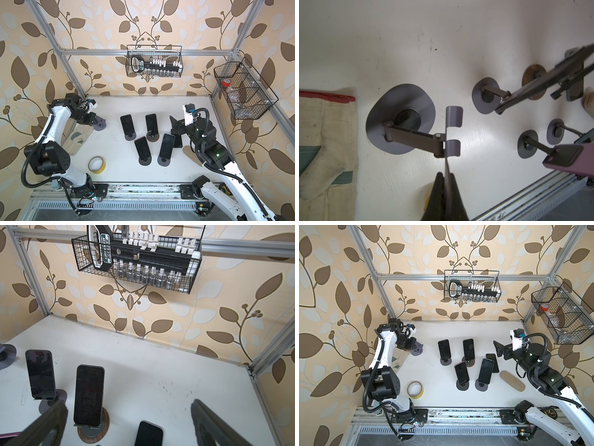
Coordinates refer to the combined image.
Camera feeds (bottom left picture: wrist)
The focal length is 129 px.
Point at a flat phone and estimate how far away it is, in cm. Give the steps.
Position in the image: (148, 437)
Opposite edges: (136, 435), (162, 441)
Size in pixels = √((162 - 136)² + (441 - 435)²) = 27 px
True size ≈ 7.1 cm
Depth = focal length × true size / size in pixels = 129 × 7.1 / 27 = 33.9 cm
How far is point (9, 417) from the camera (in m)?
0.398
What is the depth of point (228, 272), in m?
0.435
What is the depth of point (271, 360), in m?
0.516
